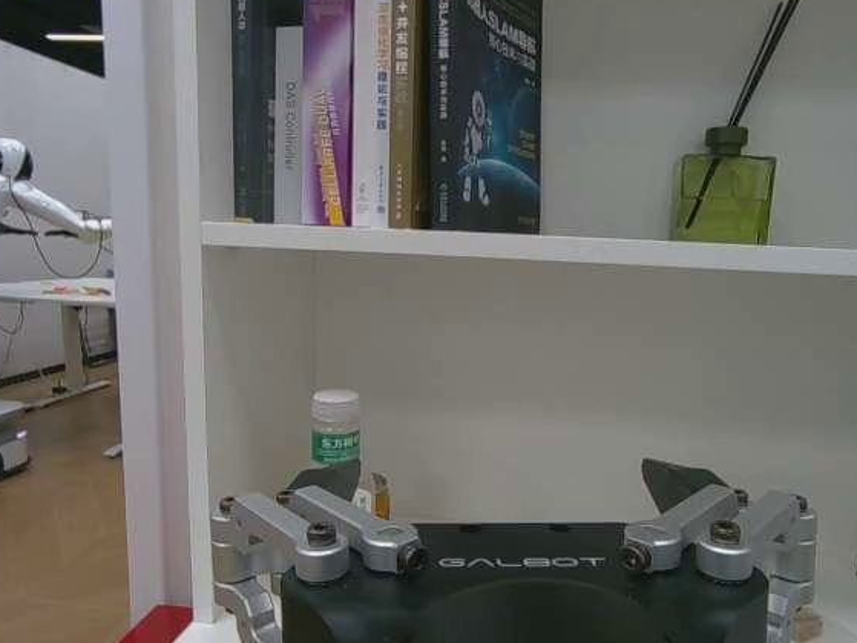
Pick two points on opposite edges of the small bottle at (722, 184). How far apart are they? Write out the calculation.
Real size ~ 8.7 cm
Endpoints: (680, 180), (772, 190)
Apparent size = sqrt((772 - 680)**2 + (190 - 180)**2) = 93 px
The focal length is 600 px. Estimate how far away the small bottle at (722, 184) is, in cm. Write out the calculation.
Distance from the camera = focal length * real size / apparent size = 600 * 8.7 / 93 = 56.1 cm
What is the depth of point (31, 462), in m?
2.633
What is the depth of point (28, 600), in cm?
168.7
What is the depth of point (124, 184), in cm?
69.7
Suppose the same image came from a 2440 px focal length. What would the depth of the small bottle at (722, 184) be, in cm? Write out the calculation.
Distance from the camera = focal length * real size / apparent size = 2440 * 8.7 / 93 = 228.3 cm
